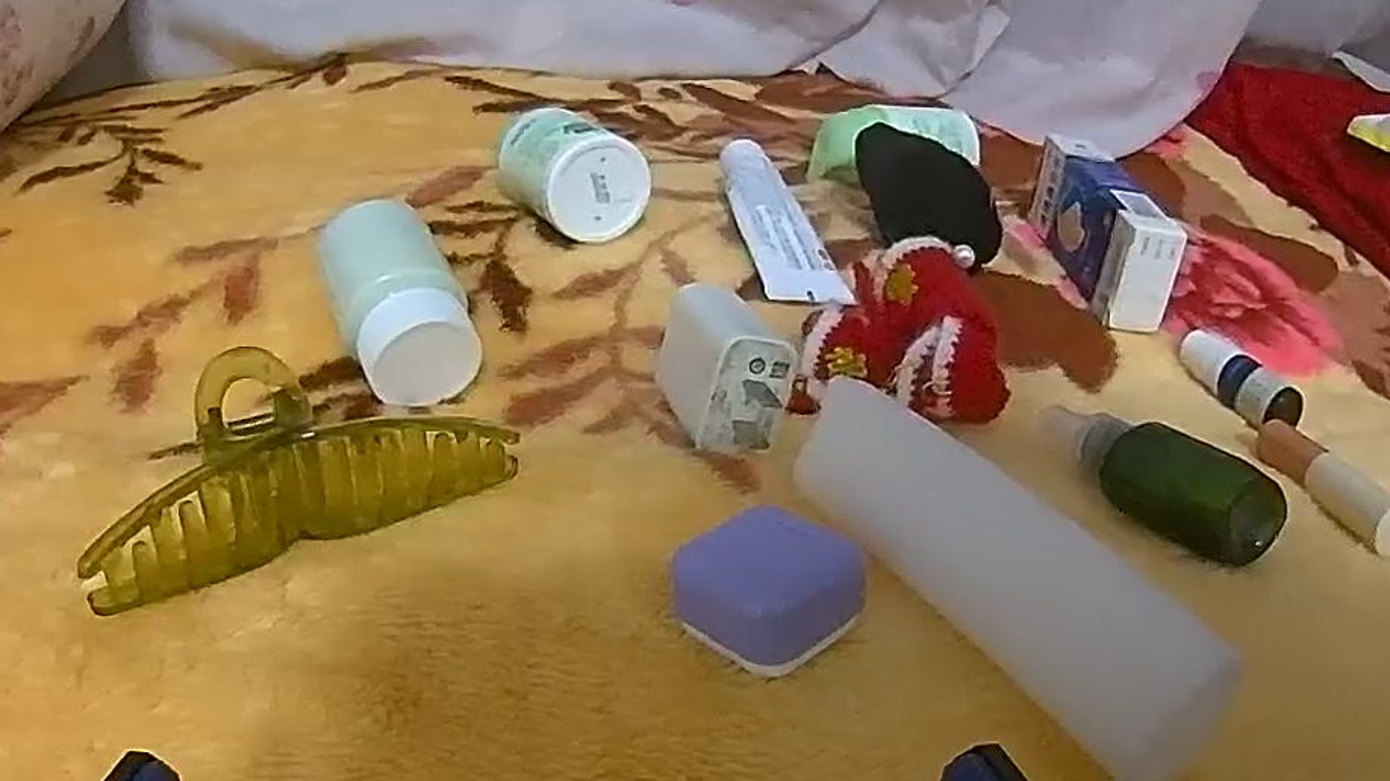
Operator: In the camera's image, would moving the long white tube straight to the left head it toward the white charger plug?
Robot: yes
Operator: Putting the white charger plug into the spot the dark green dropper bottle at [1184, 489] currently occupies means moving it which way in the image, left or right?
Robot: right
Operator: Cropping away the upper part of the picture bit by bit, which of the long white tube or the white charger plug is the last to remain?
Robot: the long white tube
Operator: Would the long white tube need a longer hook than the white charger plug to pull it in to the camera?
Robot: no
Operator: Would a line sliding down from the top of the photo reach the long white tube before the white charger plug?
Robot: no
